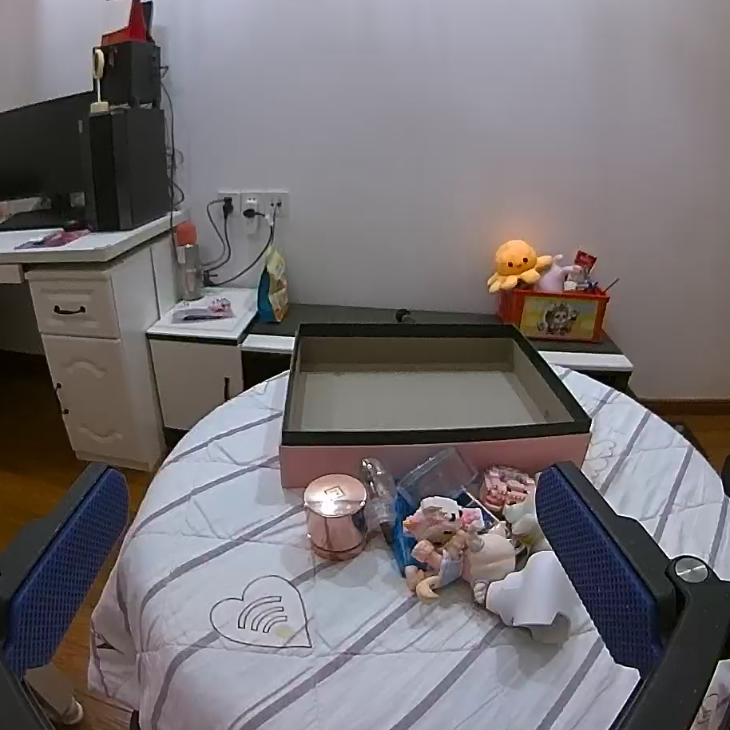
Q: width of the rose-gold canister, in cm? Reply in plain English.
A: The rose-gold canister: about 4.0cm.
